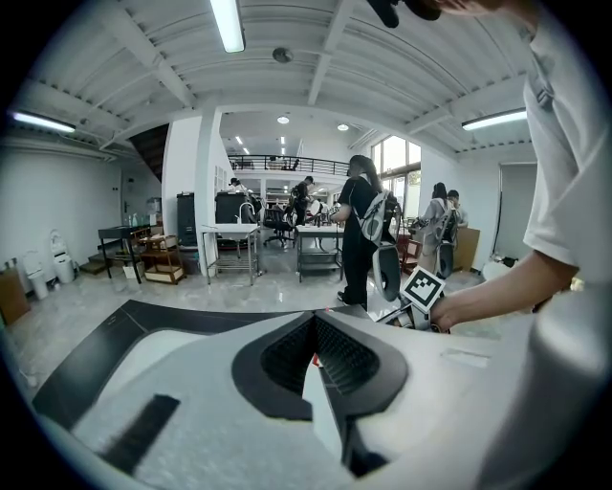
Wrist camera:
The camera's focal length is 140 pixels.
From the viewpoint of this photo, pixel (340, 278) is 224.7 centimeters away.
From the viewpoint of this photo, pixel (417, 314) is 21.1 centimeters away.
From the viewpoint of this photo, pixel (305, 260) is 235.2 centimeters away.
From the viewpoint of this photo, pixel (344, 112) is 182.3 centimeters away.
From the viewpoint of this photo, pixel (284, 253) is 251.6 centimeters away.
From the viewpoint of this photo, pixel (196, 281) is 175.9 centimeters away.
